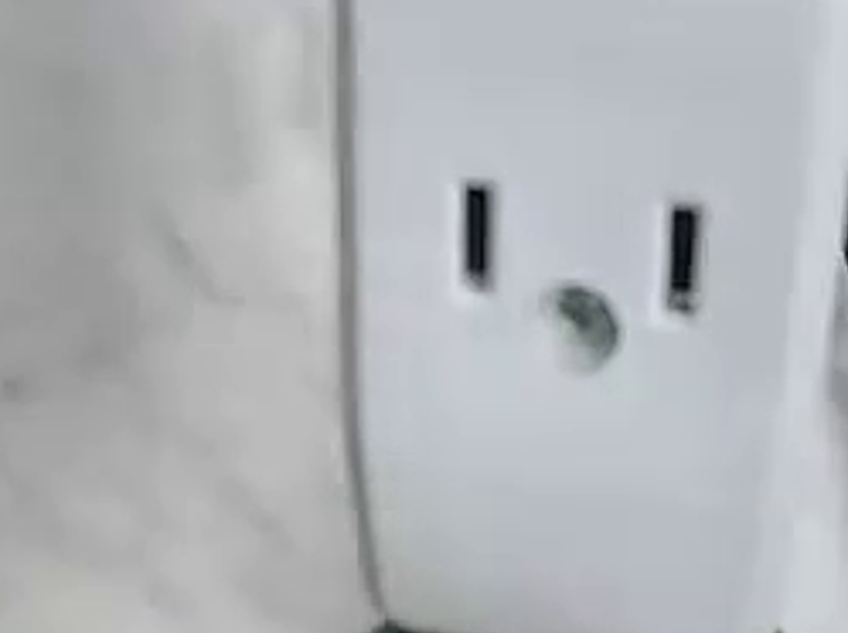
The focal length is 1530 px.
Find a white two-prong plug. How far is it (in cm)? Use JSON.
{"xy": [604, 66], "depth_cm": 9.1}
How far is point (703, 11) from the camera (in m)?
0.09
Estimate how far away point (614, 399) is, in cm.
10.1
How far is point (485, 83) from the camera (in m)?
0.09
